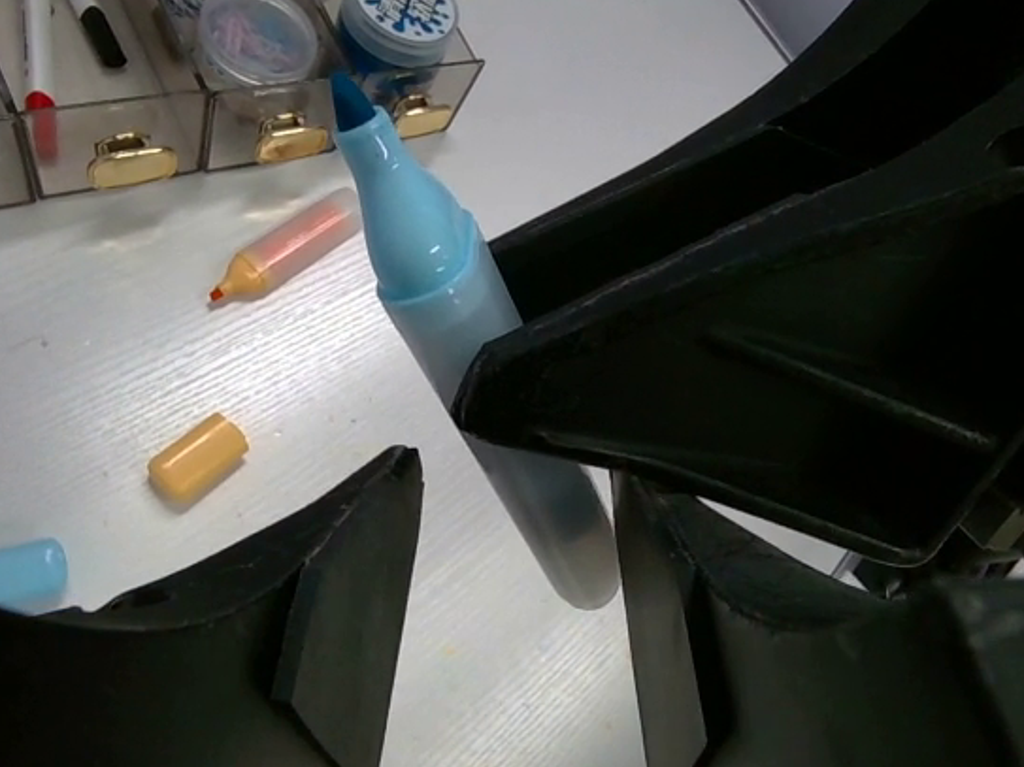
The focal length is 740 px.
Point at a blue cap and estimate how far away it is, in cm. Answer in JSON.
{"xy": [0, 573], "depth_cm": 28.6}
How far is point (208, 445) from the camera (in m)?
0.335
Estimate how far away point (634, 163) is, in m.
0.552
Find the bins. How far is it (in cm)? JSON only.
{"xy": [142, 149], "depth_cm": 34.0}
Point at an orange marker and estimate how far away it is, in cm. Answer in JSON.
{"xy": [283, 245], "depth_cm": 38.9}
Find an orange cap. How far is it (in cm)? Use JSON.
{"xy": [195, 455], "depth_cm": 33.0}
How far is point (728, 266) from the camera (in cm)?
9.6
